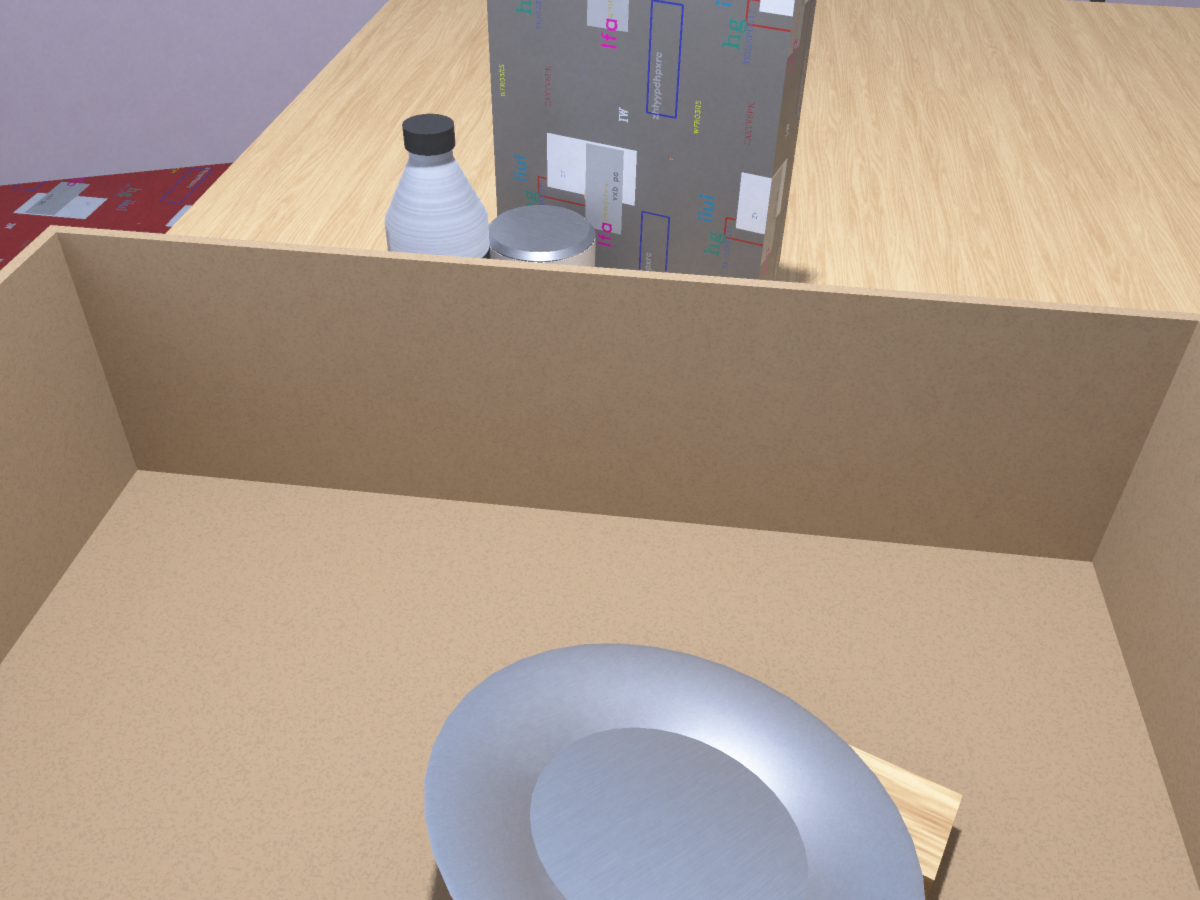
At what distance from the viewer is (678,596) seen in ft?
1.96

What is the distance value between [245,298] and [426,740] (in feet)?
0.84

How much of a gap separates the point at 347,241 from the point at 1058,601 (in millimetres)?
626

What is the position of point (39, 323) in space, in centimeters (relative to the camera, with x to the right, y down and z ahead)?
(-29.5, -6.7, 56.1)

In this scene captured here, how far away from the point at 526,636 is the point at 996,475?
0.903 ft

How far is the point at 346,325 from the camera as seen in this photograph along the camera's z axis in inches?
22.96

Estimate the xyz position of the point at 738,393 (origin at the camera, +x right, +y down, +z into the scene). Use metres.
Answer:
(0.075, -0.031, 0.580)

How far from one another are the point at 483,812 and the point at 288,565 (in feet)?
0.82

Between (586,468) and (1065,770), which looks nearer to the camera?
(1065,770)

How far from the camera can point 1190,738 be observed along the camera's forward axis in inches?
19.28

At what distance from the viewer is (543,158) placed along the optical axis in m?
0.73

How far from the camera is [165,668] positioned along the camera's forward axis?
554 millimetres

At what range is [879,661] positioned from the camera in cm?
56.5

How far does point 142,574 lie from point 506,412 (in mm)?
226

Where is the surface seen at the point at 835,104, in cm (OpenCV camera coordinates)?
(25.8, -37.9, 116.7)

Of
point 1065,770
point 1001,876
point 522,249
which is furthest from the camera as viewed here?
point 522,249

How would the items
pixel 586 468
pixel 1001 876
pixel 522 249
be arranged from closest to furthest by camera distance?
pixel 1001 876, pixel 586 468, pixel 522 249

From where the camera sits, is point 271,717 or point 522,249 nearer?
point 271,717

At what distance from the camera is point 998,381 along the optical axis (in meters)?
0.56

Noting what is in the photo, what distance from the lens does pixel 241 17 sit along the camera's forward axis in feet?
8.52

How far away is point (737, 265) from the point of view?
0.72m

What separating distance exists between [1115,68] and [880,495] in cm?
93.0

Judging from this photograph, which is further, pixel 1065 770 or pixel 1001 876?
pixel 1065 770
